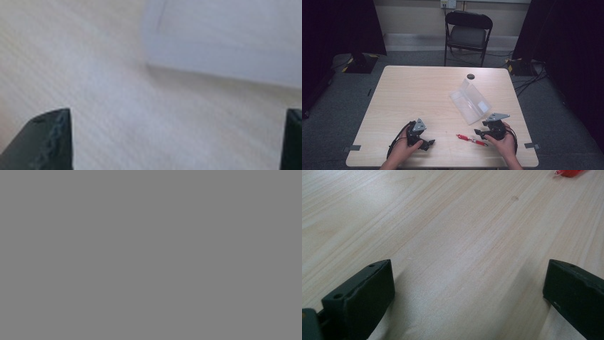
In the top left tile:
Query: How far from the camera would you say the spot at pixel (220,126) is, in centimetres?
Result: Approximately 13.7 centimetres
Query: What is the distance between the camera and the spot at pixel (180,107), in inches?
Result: Approximately 5.6 inches
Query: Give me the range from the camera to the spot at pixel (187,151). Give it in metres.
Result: Approximately 0.133 metres
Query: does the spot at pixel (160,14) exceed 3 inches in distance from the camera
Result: Yes
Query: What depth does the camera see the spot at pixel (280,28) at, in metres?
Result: Approximately 0.159 metres
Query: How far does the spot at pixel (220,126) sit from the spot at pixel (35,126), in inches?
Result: Approximately 2.8 inches
